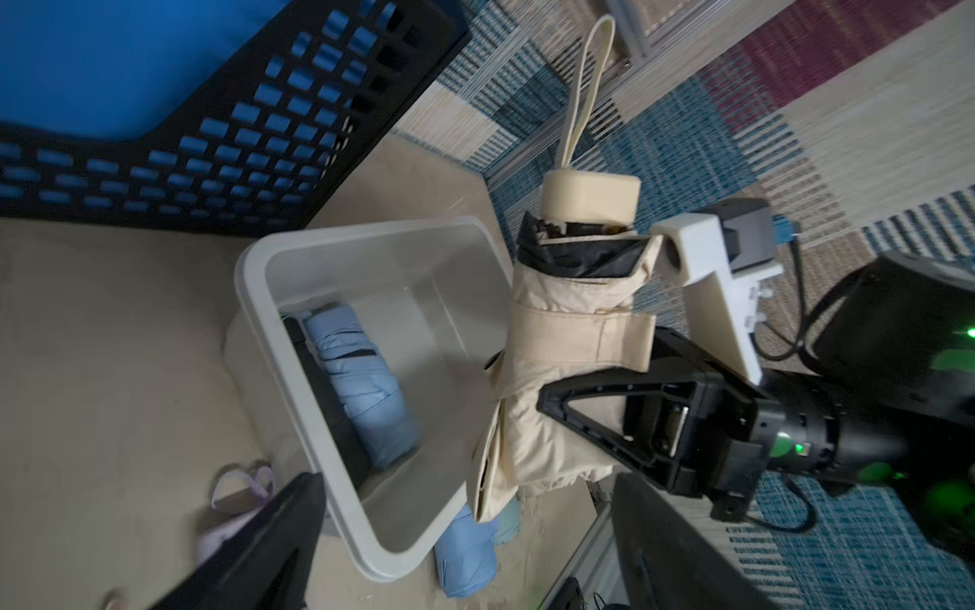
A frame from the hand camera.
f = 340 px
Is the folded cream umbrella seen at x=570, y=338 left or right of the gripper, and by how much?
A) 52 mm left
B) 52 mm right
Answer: B)
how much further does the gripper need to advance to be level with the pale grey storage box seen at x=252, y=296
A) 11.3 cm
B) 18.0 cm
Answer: A)
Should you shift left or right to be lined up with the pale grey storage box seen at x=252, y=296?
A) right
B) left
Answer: B)
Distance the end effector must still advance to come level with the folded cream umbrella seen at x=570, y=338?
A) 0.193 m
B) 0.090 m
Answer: B)
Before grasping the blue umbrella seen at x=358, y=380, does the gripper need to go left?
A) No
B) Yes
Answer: B)
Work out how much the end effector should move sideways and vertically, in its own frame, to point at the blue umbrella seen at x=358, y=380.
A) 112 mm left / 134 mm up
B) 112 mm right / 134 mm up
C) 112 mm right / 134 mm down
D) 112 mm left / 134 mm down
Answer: D)
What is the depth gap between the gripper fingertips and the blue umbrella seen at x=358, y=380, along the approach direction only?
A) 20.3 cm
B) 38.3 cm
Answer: A)
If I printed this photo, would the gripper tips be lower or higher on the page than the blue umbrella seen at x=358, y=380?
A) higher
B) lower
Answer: B)
